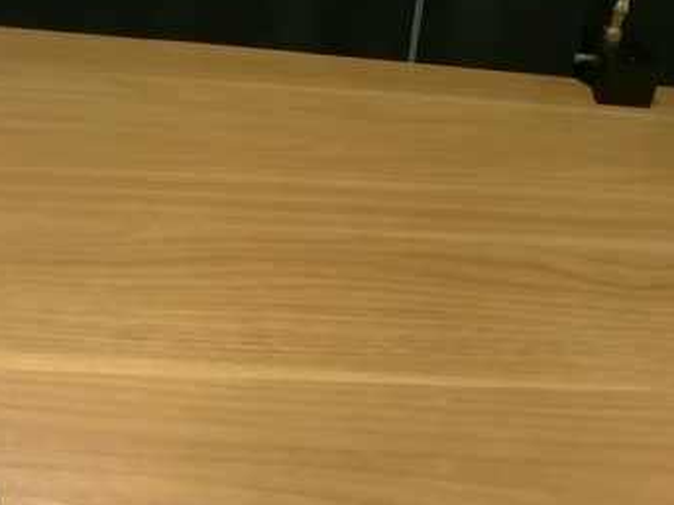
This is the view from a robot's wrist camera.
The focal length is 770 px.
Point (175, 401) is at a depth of 30.0 centimetres.
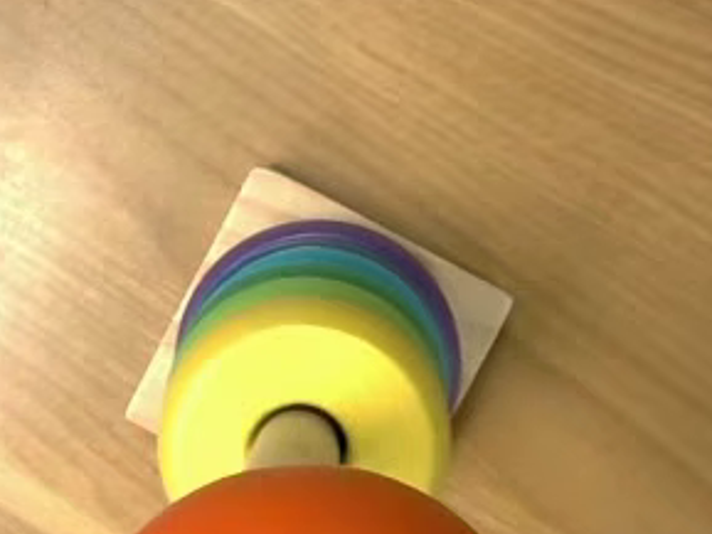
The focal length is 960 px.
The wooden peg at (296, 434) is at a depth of 15.0 centimetres.
